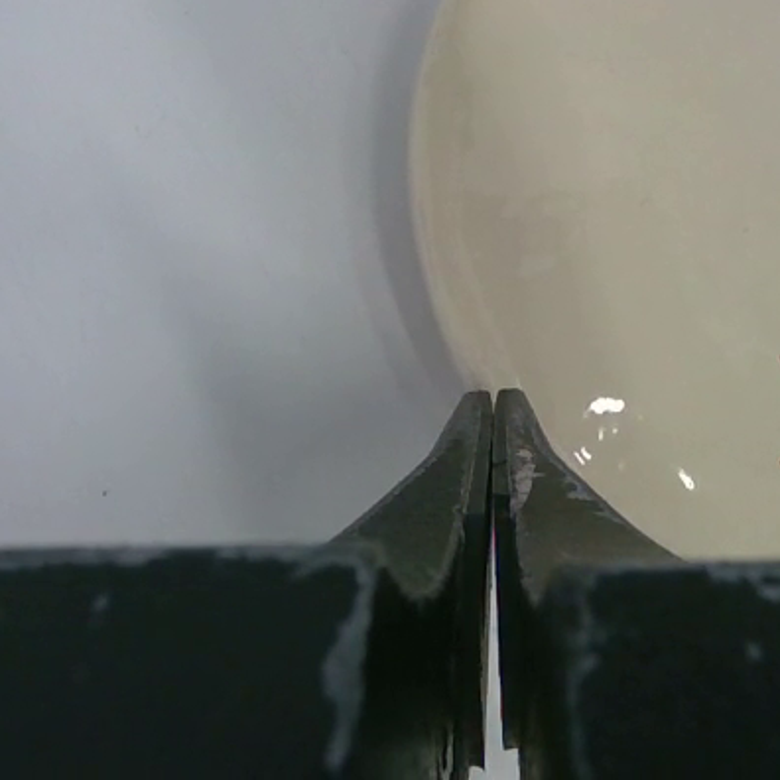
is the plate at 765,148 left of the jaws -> no
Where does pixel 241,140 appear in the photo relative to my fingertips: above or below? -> above
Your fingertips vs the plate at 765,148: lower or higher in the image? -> lower
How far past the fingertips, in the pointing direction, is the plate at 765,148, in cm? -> approx. 6.2 centimeters
